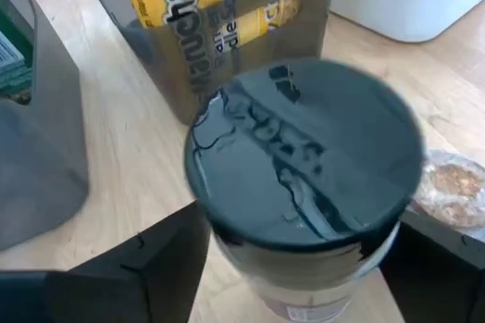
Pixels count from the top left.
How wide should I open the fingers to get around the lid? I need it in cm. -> roughly 5 cm
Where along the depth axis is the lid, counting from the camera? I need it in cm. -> roughly 6 cm
